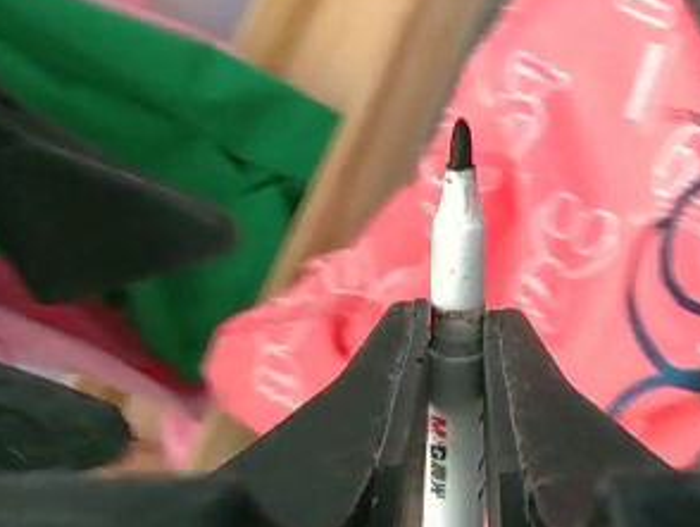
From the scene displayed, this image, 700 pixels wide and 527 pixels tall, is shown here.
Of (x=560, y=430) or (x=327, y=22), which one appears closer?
(x=560, y=430)

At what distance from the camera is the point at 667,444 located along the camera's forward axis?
37.4 cm

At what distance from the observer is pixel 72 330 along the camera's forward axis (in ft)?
1.82

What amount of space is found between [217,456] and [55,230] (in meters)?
0.31

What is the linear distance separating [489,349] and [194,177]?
0.56 metres

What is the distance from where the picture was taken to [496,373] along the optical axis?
11.1 centimetres

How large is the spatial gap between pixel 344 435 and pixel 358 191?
20.07 inches

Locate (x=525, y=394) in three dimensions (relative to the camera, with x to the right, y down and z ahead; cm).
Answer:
(1.9, 1.4, 10.2)

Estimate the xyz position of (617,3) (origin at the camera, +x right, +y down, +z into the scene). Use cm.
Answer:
(13.9, -13.5, 46.6)

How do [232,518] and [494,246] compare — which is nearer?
[232,518]

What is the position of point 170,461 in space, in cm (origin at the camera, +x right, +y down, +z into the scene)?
(-10.8, 12.1, 60.0)

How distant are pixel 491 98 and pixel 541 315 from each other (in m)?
0.13

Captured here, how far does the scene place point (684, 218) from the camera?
39.3 centimetres

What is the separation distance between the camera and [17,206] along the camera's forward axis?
0.979ft

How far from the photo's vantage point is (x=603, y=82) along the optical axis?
0.45 meters

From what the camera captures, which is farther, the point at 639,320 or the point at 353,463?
the point at 639,320

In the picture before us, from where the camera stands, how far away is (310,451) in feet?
0.29

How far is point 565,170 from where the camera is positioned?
43.7 cm

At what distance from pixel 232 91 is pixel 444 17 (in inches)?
5.93

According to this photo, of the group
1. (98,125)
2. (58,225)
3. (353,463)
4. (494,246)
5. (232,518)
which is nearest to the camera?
(232,518)

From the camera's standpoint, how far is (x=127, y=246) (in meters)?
0.30

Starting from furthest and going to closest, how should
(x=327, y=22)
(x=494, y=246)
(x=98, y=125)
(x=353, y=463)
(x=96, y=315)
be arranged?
(x=327, y=22) → (x=98, y=125) → (x=96, y=315) → (x=494, y=246) → (x=353, y=463)

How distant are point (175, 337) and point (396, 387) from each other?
1.743 ft
